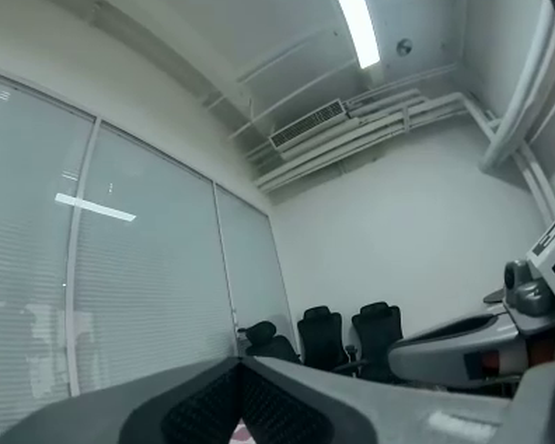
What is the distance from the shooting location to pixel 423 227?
216.9 centimetres

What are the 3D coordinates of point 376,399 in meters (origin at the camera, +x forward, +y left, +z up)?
(0.060, -0.040, -0.063)

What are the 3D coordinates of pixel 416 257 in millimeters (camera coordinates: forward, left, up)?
(2108, -1498, -330)

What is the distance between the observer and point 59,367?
0.388 meters

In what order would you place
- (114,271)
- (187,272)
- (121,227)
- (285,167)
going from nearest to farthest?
1. (114,271)
2. (121,227)
3. (187,272)
4. (285,167)

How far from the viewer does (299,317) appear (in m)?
2.298

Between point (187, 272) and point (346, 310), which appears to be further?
point (346, 310)

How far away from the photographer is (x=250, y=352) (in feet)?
3.617

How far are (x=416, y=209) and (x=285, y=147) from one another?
63.72 inches

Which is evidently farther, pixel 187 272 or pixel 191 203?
pixel 191 203

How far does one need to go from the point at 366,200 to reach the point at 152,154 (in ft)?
7.436

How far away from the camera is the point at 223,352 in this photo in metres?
1.161

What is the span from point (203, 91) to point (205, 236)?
1.744 m

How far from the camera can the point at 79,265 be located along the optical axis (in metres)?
0.627

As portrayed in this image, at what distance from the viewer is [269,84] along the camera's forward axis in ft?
7.315

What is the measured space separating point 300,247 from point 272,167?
1.131 metres

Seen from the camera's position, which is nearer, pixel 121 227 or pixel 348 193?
pixel 121 227

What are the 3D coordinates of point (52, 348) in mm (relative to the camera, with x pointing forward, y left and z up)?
(400, 782, -430)

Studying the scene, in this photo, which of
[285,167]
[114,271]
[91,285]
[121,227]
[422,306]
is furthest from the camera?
[285,167]

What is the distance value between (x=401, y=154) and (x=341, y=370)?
248.0 centimetres

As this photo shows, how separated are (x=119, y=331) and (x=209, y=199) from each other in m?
1.218

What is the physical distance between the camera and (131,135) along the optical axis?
114.8 centimetres

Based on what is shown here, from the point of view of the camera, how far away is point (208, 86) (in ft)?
6.866
